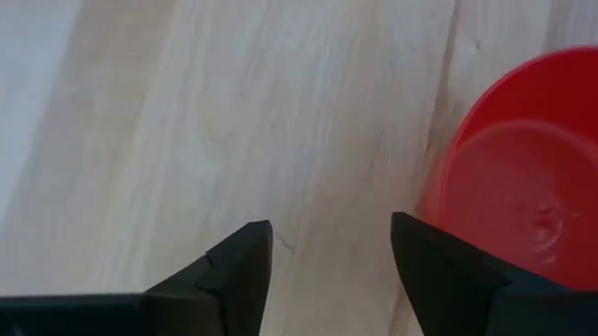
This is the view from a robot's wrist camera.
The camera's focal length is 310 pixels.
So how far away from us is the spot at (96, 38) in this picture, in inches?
6.2 in

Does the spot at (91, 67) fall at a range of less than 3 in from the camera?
no

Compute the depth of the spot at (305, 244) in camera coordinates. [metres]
0.143 m

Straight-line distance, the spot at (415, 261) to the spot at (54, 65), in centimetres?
18.7 cm

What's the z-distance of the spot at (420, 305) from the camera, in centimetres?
8.5 cm

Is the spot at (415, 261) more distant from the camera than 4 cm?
yes

